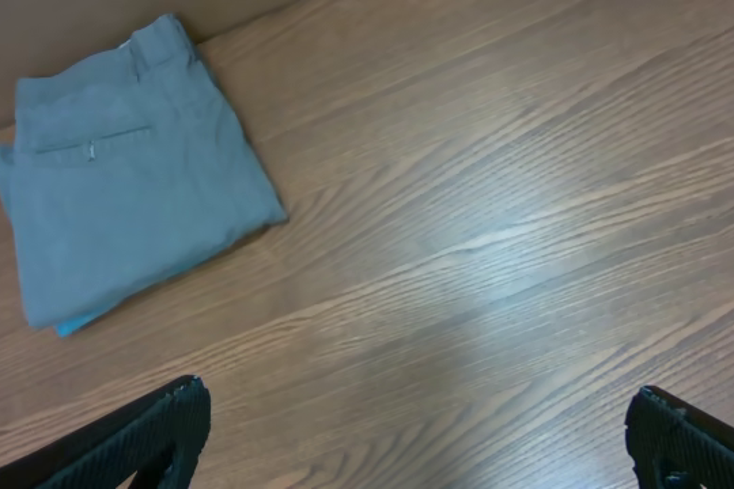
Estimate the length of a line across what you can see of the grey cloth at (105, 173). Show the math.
Real span ~ 25.7 cm
Endpoints: (13, 222), (231, 109)
Span in pixels = sqrt((231 - 13)**2 + (222 - 109)**2) = 246 px
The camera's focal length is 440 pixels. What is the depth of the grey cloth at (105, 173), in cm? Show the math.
Depth = focal length * real span / span in pixels = 440 * 25.7 / 246 = 46.0 cm
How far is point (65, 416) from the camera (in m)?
0.506
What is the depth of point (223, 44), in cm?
56.7
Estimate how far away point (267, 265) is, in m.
0.512
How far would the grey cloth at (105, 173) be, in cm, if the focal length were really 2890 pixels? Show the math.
Depth = focal length * real span / span in pixels = 2890 * 25.7 / 246 = 301.9 cm
